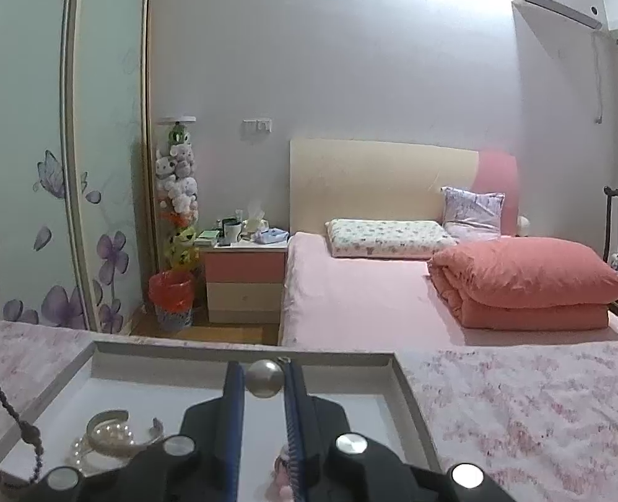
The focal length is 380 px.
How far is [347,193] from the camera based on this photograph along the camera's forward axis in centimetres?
222.1

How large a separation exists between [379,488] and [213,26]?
2514mm

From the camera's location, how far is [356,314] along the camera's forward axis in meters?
1.27

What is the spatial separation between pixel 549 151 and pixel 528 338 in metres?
1.79

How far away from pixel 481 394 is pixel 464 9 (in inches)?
101.63

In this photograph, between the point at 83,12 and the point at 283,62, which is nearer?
the point at 83,12

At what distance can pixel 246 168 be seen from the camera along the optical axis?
224.8cm

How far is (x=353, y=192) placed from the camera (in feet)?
7.29

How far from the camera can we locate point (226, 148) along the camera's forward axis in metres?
2.22

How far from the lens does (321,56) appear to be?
210.2 centimetres

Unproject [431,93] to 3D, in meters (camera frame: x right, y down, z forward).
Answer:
(0.782, -0.985, 2.160)

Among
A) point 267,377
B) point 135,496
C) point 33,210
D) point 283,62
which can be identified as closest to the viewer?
point 135,496

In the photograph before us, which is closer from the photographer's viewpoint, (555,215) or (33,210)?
(33,210)

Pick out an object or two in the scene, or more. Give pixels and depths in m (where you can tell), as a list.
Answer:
- pearl bracelet [87, 449]
- round silvery pearl-like bead [264, 377]: 0.116 m

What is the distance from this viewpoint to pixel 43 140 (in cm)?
116.7

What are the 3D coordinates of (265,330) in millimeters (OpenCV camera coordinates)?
(-232, 435, 2040)

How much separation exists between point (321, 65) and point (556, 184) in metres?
1.80

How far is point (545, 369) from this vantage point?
392 millimetres
